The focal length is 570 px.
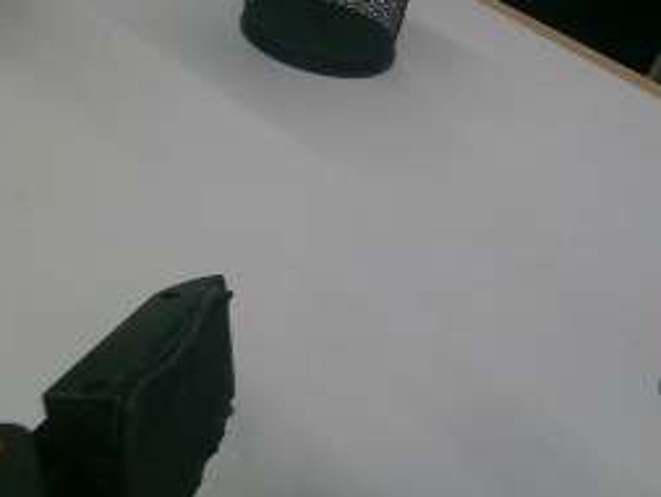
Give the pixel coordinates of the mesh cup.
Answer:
[330,6]

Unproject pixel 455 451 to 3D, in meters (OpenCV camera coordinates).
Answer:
(0.033, 0.053, 0.145)

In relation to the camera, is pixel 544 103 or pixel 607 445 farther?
pixel 544 103

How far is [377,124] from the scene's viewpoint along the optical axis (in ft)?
0.86

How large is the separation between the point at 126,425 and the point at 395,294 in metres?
0.13

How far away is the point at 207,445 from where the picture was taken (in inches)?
3.31

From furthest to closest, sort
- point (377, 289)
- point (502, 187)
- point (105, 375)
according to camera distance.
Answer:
point (502, 187), point (377, 289), point (105, 375)

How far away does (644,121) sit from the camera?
33.3 centimetres

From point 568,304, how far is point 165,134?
0.16m

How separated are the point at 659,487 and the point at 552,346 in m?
0.05

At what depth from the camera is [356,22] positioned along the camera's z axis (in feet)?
0.90

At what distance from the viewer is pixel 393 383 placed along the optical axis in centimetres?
15.7

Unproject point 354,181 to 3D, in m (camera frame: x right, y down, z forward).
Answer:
(0.010, -0.026, 0.224)

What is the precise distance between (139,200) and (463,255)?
112 mm

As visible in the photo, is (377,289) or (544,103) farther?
(544,103)

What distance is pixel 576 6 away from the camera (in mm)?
1513

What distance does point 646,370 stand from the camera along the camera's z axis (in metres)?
0.18

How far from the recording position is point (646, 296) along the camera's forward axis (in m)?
0.21
